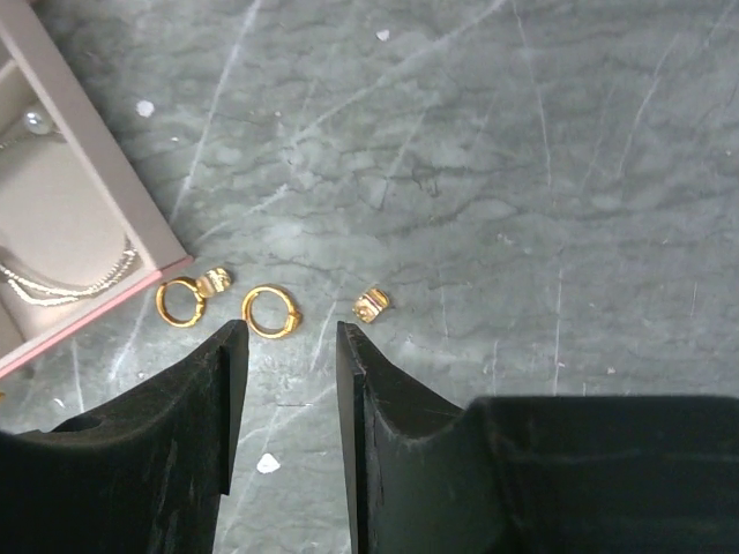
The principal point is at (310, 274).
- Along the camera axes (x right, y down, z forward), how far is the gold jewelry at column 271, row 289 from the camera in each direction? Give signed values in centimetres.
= (-1.6, 0.6, 20.3)
